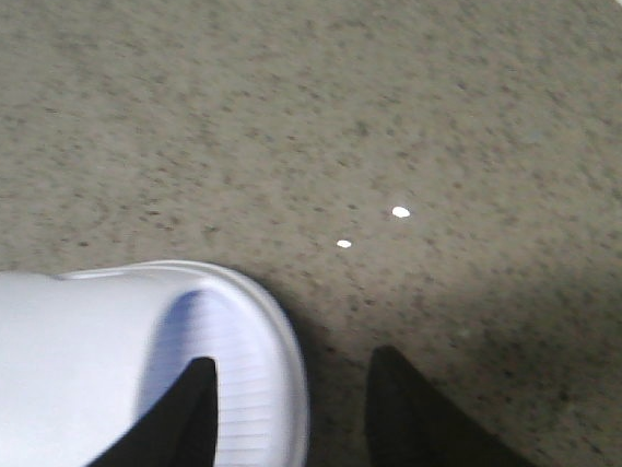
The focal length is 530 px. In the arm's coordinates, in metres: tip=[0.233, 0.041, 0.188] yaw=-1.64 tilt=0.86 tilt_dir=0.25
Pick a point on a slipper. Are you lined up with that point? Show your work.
Slipper: pixel (55, 363)
Spot straight below the gripper: (371, 426)
Error right in the image ≈ -0.089 m
Error up in the image ≈ 0.020 m
Image right, in the arm's axes = (cos(yaw), sin(yaw)) = (cos(-1.64), sin(-1.64)) = (-0.069, -0.998)
Image up, in the arm's axes = (-sin(yaw), cos(yaw)) = (0.998, -0.069)
Move = error right × image right + error up × image up = -0.089 × (-0.069, -0.998) + 0.020 × (0.998, -0.069) = (0.026, 0.087) m
Target = tip + move = (0.233, 0.041) + (0.026, 0.087) = (0.259, 0.128) m
Distance to move = √(0.026² + 0.087²) = 0.091 m
Lined up (within 0.02 m)? 0.091 ≥ 0.02, so no
